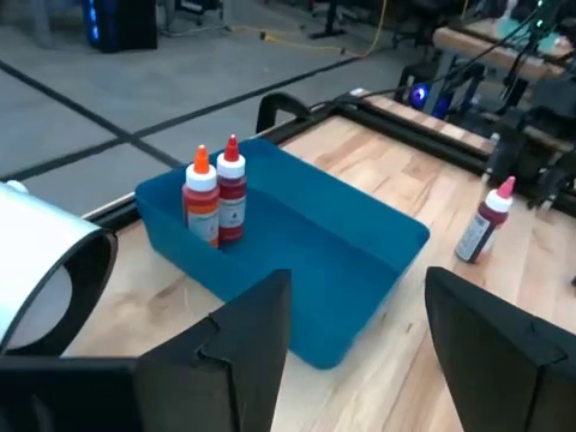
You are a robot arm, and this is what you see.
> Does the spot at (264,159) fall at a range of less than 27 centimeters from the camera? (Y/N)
N
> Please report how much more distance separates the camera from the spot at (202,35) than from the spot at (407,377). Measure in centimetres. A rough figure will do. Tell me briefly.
The spot at (202,35) is farther by 327 centimeters.
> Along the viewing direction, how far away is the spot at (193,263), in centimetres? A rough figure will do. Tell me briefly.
37 centimeters or so.
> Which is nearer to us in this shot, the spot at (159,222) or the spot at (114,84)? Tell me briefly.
The closer one is the spot at (159,222).
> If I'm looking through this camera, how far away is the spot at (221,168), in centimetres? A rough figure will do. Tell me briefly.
Roughly 39 centimeters.
